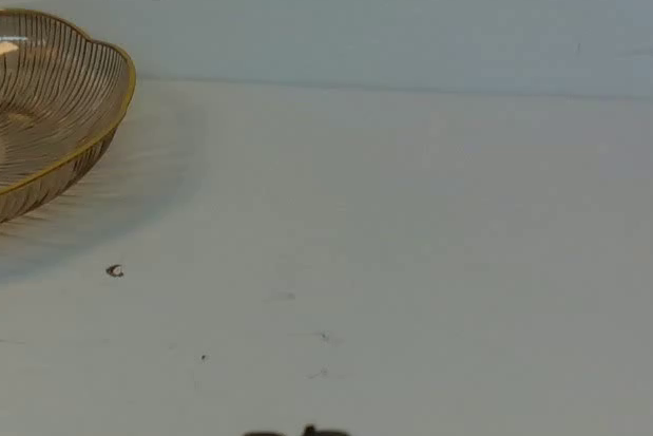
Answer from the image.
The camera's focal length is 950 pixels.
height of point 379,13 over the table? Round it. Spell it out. Five centimetres.
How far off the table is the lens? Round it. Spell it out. Twenty-four centimetres.
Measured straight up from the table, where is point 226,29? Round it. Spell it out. Three centimetres.
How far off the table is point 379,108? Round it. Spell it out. Zero centimetres.
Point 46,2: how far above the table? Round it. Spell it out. Four centimetres.
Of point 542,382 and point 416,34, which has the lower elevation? Point 542,382.
